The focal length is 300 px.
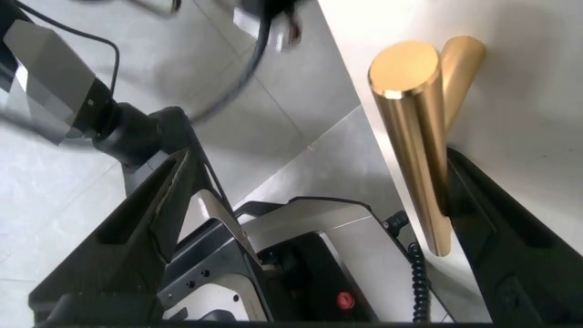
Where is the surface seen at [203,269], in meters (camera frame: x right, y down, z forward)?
(-0.109, 0.132, 0.372)

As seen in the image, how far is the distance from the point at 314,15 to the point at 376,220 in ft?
1.545

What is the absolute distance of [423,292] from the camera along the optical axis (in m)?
0.482

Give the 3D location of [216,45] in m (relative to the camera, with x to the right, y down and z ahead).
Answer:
(-0.156, -0.250, 0.625)

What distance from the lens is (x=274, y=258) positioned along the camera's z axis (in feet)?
1.964

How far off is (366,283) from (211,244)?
0.968ft

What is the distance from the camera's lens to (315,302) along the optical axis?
0.539 meters

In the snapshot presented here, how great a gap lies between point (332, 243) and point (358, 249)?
0.051 metres

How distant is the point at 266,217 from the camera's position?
0.662 metres

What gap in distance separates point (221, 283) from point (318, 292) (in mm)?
251

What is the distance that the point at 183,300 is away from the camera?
353mm

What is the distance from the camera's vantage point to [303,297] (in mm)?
558

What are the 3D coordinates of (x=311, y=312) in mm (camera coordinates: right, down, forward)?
(39, 272, 541)

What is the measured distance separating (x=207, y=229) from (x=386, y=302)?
0.329m

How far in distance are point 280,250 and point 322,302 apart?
0.130 meters

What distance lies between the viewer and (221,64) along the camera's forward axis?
659 millimetres

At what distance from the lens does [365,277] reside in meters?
0.528

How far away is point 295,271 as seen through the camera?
1.911 ft
